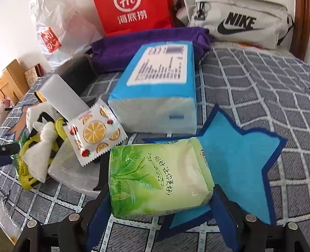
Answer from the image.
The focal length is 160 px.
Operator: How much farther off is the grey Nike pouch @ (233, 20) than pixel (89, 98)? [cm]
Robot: ~4.9 centimetres
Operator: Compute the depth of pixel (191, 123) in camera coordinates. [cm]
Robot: ~16.1 centimetres
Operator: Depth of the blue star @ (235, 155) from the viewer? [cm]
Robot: ~14.1 centimetres
